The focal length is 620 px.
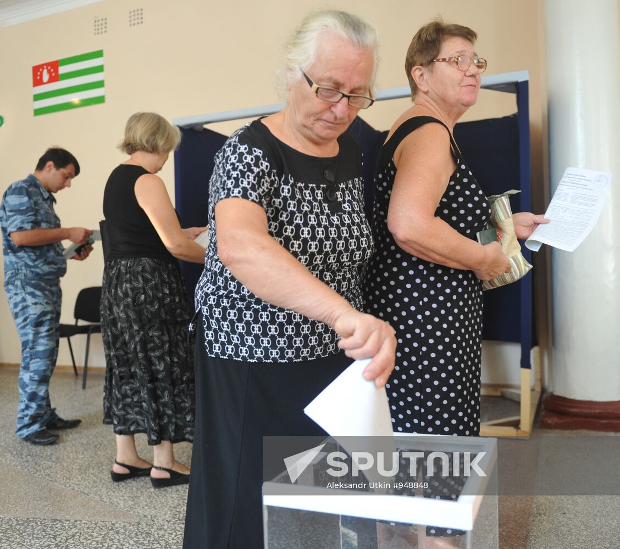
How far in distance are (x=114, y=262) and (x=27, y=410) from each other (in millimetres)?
1292

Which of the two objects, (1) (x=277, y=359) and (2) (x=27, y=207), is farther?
(2) (x=27, y=207)

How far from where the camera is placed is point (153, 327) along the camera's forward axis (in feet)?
8.22

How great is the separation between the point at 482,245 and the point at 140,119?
162cm

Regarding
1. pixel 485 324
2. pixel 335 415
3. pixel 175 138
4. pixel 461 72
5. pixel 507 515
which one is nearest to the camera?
pixel 335 415

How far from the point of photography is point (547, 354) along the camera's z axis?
3.69 meters

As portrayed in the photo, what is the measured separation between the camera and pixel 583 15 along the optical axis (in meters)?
3.06

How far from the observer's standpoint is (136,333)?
8.18 ft

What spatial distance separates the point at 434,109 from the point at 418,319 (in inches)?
20.9

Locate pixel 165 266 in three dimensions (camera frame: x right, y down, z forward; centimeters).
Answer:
(-59, -3, 254)

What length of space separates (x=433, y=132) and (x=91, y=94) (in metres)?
4.73

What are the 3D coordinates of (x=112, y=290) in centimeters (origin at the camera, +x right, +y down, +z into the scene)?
(-81, 7, 253)

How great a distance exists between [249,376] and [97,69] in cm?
498

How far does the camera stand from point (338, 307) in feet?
2.87

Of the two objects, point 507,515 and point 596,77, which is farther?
point 596,77

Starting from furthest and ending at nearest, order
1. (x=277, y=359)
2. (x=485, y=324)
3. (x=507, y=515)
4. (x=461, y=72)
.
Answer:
(x=485, y=324) → (x=507, y=515) → (x=461, y=72) → (x=277, y=359)

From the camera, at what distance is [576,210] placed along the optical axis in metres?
1.56

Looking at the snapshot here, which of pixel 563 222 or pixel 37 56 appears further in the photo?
pixel 37 56

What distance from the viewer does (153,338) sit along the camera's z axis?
2512 mm

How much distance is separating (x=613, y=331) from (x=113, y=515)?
243 centimetres

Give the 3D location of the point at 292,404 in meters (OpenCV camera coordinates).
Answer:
(-0.03, 0.24, 1.14)

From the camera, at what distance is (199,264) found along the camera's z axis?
316 cm

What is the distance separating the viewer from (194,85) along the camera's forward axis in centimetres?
491
